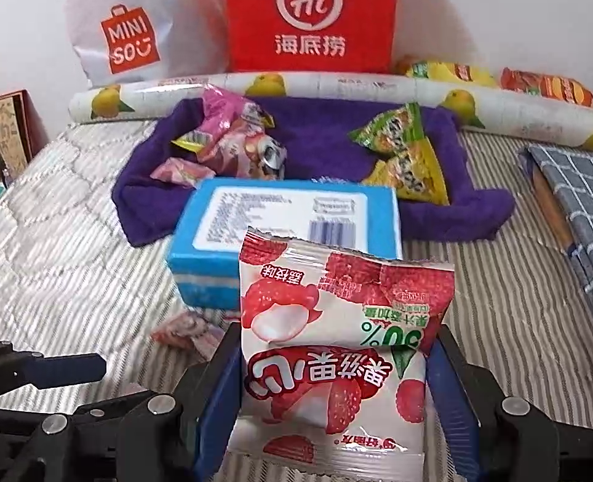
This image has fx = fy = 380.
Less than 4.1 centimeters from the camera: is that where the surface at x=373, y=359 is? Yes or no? no
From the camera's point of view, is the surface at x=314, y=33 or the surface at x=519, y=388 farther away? surface at x=314, y=33
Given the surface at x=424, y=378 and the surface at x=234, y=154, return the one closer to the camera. surface at x=424, y=378
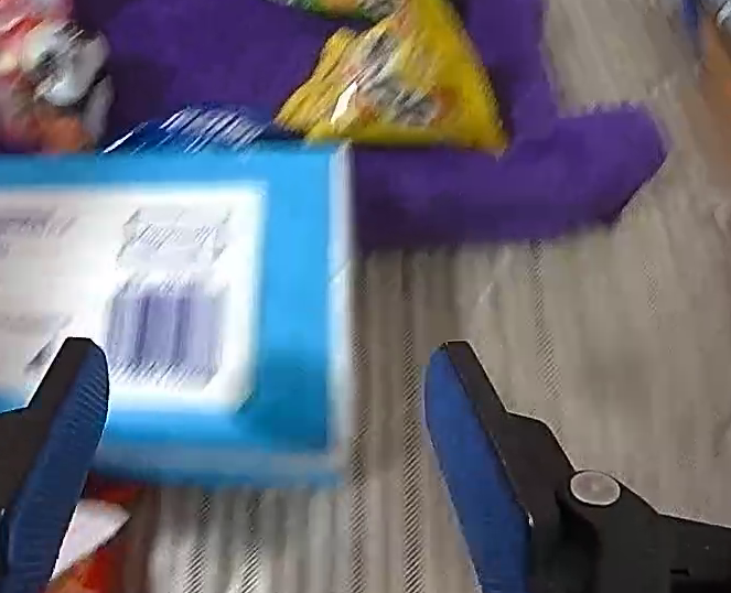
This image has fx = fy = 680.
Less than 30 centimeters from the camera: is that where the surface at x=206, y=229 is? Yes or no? yes
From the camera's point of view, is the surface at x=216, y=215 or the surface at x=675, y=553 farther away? surface at x=216, y=215
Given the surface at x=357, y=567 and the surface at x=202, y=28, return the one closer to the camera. surface at x=357, y=567
